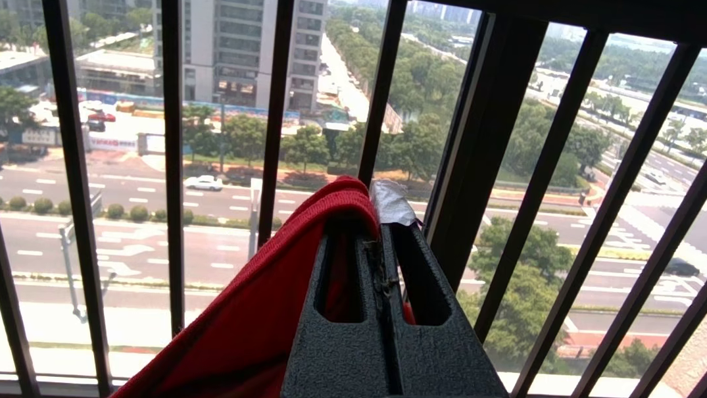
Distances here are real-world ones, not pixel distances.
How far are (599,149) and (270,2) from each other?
417 millimetres

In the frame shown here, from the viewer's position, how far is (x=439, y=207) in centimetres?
51.6

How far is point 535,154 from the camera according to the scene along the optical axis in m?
0.530

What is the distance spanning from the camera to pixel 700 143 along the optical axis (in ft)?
1.824

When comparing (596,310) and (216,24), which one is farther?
(596,310)

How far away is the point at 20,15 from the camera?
414mm

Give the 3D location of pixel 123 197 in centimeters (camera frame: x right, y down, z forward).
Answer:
(-27.9, -0.2, 51.1)

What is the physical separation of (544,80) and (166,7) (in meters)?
0.403

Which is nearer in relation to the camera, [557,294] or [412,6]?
[412,6]

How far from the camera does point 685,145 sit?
55.5 cm

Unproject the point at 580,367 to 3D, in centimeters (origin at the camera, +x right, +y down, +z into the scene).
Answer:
(36.6, 27.3, 71.3)

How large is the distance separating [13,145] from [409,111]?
0.447m

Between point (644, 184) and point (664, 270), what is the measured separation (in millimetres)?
156

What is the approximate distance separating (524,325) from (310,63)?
1.593 feet

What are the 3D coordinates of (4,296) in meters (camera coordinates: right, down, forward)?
(-0.456, 0.127, 0.538)

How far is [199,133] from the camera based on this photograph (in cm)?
48.4

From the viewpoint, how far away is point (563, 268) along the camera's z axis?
613 mm

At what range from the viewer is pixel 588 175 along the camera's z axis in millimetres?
554

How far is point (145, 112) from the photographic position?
0.470 metres

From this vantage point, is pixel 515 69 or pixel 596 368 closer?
pixel 515 69

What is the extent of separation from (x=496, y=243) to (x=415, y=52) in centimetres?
27.0
